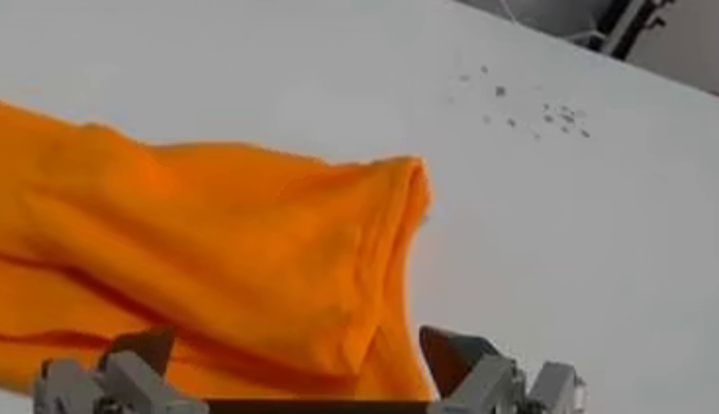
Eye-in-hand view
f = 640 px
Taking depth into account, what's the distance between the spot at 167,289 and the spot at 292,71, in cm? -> 22.5 centimeters
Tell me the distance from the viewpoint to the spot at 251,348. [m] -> 0.260 meters
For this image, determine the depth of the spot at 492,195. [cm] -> 41.0 centimeters
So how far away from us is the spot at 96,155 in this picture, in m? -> 0.290 meters
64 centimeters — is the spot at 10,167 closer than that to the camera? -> Yep
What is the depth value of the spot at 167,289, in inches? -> 10.2 inches
